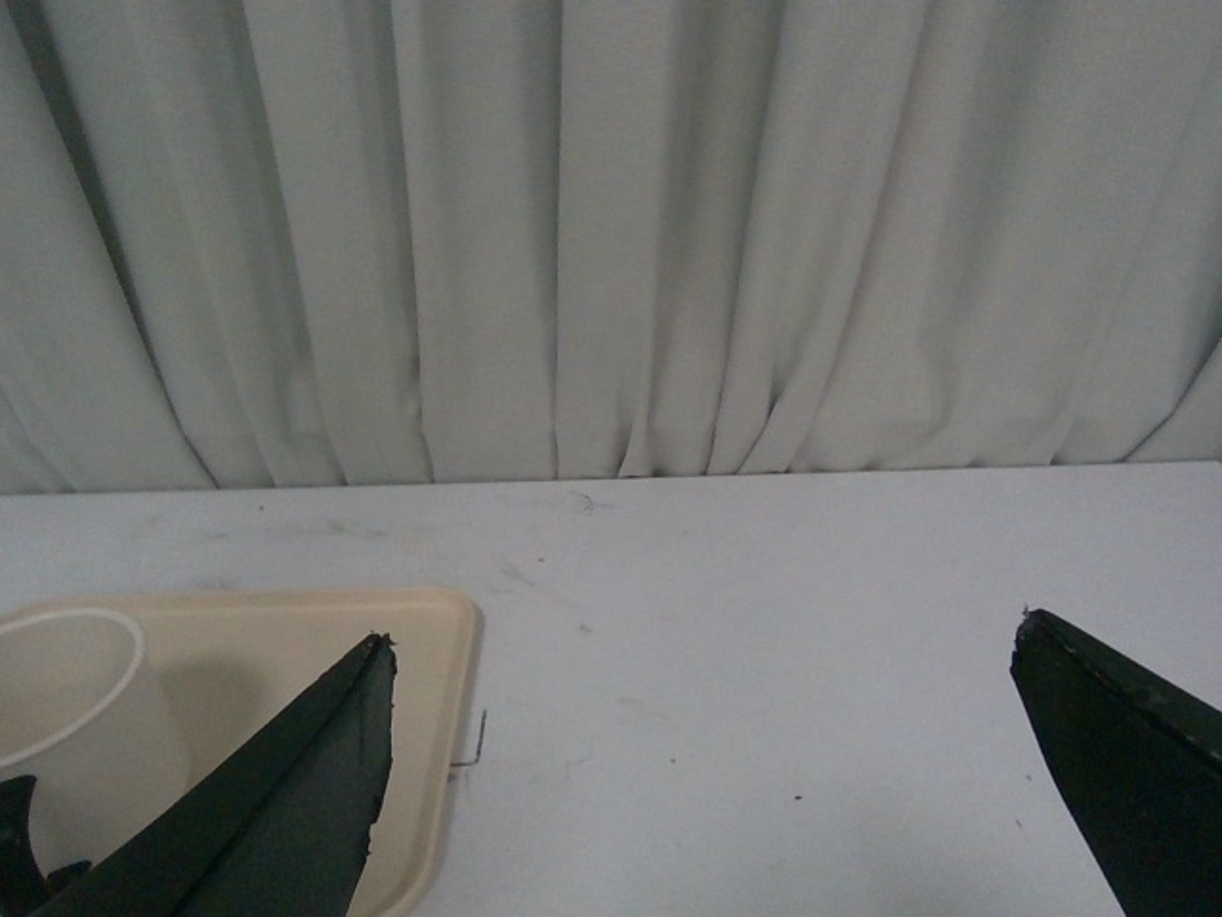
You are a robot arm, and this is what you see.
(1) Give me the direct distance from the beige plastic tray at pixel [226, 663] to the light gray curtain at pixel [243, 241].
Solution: They're about 0.264 metres apart.
